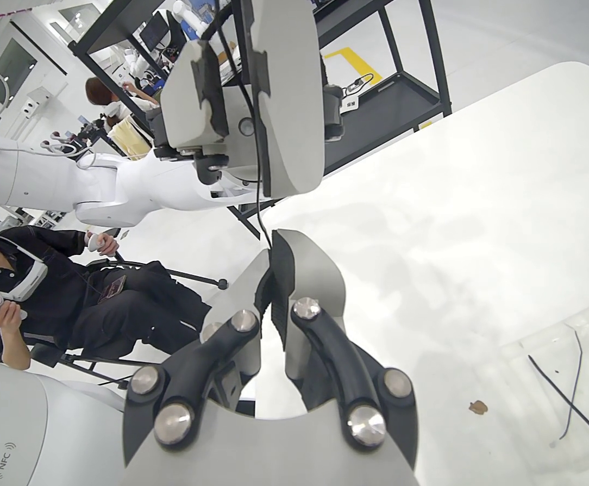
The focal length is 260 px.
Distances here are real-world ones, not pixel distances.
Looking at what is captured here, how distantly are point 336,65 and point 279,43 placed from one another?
2487 mm

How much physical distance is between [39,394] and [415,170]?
0.61 m

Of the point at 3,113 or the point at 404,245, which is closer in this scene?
the point at 404,245

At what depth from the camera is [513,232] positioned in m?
0.29

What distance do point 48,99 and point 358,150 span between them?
508.3 centimetres

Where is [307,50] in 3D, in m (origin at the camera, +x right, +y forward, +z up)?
(0.004, 0.070, 0.054)

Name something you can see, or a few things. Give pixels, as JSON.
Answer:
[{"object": "thin black zip tie", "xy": [258, 210]}]

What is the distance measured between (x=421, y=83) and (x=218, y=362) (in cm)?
98.9

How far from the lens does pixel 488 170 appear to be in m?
0.35

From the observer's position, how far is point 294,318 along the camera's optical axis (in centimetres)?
8.3

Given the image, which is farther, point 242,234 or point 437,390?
point 242,234

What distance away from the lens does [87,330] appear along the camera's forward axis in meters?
0.91

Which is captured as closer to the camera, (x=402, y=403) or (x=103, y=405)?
(x=402, y=403)

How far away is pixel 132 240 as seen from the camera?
2269 mm

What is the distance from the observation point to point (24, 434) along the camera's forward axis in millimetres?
266

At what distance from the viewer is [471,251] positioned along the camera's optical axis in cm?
30.8

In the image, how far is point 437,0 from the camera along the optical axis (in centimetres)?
201.7

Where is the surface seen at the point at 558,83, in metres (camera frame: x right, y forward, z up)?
(0.400, 0.362, 0.238)
